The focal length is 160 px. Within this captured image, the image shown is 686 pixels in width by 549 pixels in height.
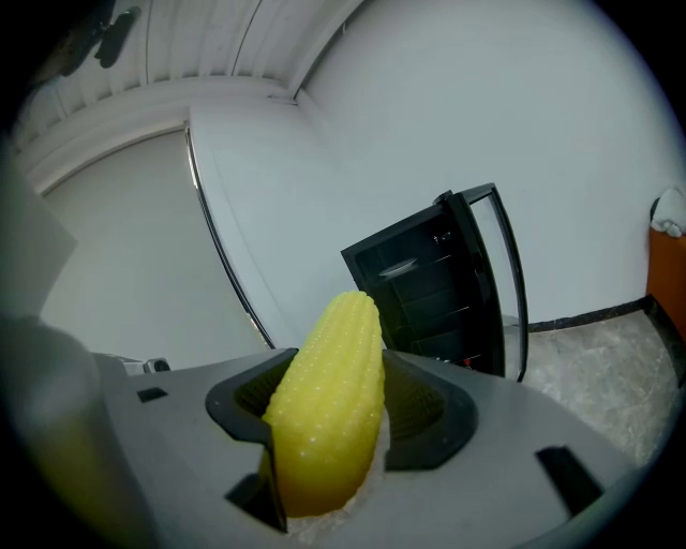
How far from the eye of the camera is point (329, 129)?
44.64 inches

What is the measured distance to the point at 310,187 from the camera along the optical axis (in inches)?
41.15

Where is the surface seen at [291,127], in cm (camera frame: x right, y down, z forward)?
(-45.5, -123.8, 106.7)

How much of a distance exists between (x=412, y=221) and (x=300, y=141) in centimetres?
125.2

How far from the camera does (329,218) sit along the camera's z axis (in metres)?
1.081

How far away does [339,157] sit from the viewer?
120.3 centimetres

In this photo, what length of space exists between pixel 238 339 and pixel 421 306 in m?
1.048

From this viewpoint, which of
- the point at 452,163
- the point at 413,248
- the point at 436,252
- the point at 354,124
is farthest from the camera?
the point at 354,124

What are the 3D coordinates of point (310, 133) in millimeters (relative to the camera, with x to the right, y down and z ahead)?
(-306, -1245, 1173)

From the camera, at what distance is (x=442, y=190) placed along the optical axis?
2.799 ft

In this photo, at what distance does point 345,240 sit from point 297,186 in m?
0.498

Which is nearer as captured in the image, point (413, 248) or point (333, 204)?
point (413, 248)

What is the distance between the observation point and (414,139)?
2.663 feet

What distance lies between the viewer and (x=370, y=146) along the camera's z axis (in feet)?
3.314

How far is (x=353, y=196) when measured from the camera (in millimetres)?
1278

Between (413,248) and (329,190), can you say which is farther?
(329,190)

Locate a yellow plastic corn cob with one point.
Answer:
[326, 396]

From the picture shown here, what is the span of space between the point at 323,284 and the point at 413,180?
0.893 m
